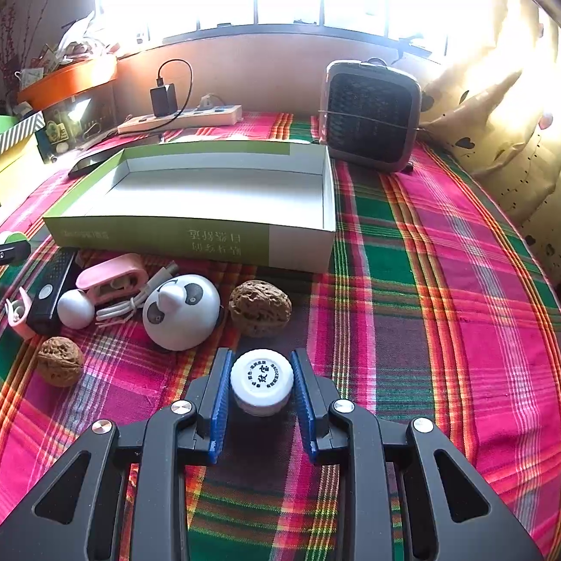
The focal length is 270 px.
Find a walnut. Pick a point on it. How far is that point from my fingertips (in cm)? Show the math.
Where the fingertips would meet: pixel (260, 362), depth ≈ 12.9 cm
Walnut: pixel (259, 308), depth ≈ 12.7 cm
Ahead = object depth - fingertip depth = 12.7 - 12.9 = -0.2 cm
Right of the fingertips ≈ -0.1 cm
Down from the fingertips ≈ -2.7 cm
Total distance = √(ahead² + right² + down²) = √((-0.2)² + (-0.1)² + (-2.7)²) = 2.7 cm
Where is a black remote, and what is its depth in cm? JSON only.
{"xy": [60, 275], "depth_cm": 14.8}
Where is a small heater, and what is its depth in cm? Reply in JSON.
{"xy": [369, 104], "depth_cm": 22.1}
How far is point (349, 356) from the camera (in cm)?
13.4
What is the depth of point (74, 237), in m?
0.186
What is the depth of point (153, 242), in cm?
17.5
